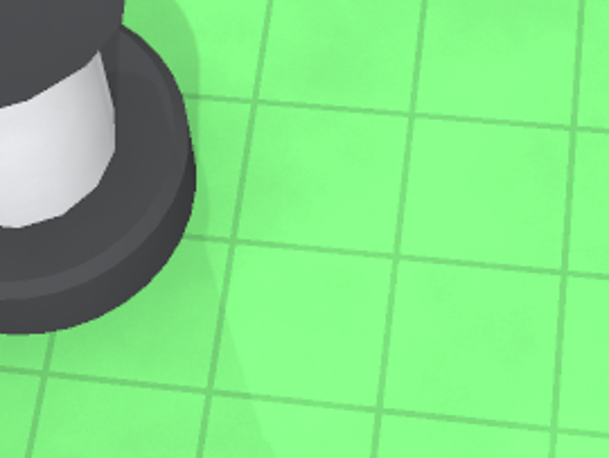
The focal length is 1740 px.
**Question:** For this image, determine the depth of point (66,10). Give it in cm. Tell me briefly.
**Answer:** Looks like 41.6 cm.

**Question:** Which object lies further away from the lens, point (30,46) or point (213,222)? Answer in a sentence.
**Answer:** Point (213,222) is the more distant one.

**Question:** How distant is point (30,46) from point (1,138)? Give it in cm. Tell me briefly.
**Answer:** Just about 6.3 cm.

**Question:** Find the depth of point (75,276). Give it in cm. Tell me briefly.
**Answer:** 52.2 cm, roughly.

